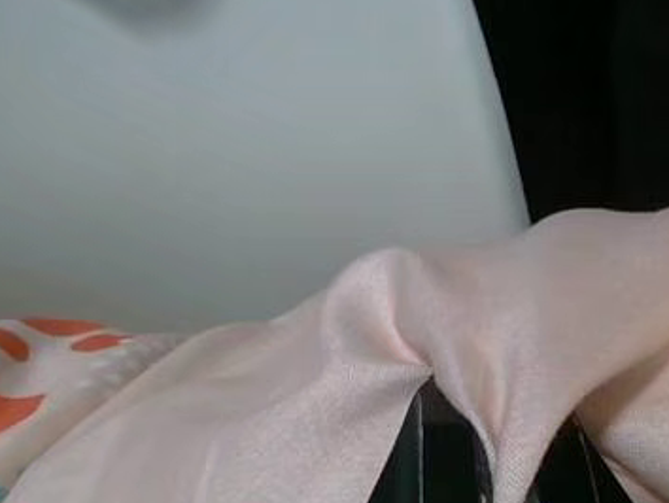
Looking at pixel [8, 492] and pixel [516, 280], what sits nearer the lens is pixel [516, 280].
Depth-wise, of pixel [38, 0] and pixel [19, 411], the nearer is pixel [19, 411].
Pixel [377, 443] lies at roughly 4.1 inches from the camera.
